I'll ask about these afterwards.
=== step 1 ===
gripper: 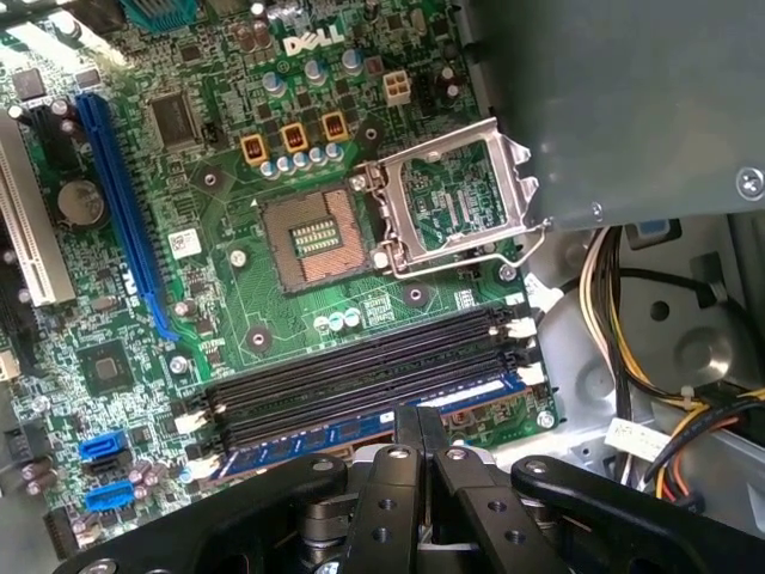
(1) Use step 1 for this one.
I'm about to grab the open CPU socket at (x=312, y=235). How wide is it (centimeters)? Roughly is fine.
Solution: 4
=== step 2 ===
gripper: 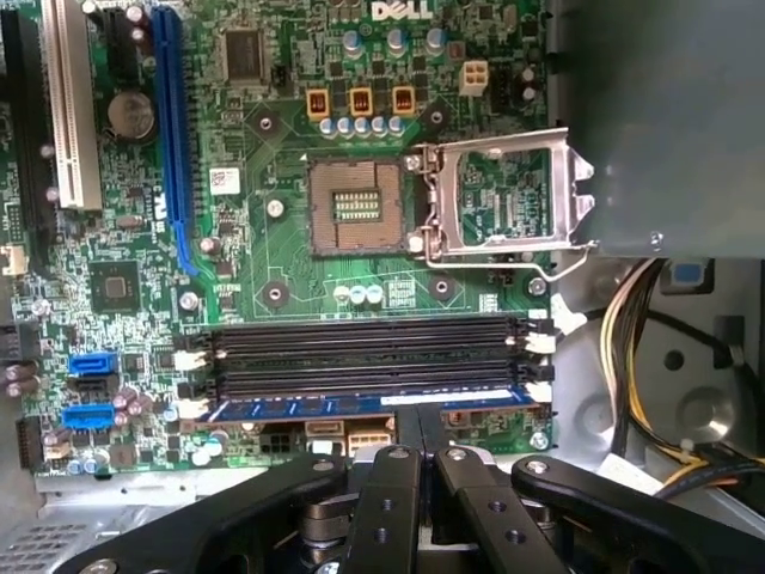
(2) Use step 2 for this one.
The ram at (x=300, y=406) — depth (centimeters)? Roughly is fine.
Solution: 20
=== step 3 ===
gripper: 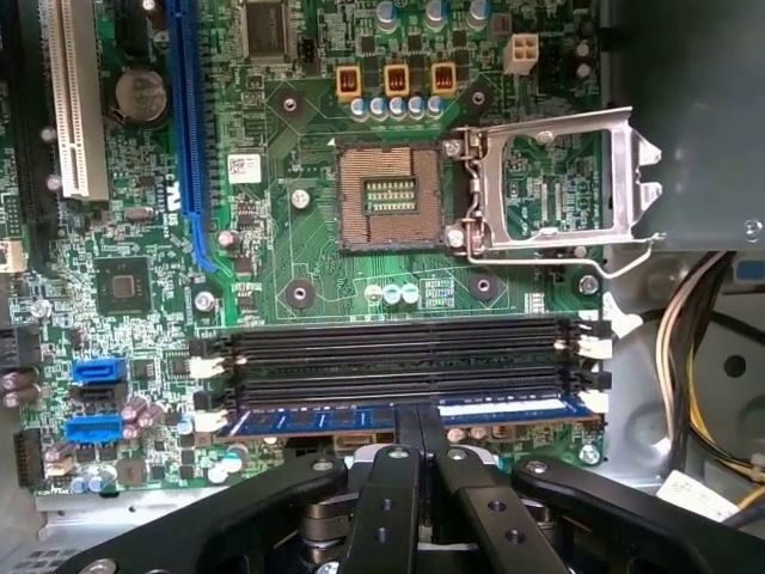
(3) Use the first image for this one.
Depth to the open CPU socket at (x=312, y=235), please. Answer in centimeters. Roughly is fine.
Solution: 21
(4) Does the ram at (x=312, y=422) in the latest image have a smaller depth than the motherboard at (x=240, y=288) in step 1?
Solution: yes
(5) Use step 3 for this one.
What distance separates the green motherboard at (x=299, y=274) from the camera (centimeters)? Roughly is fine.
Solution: 19
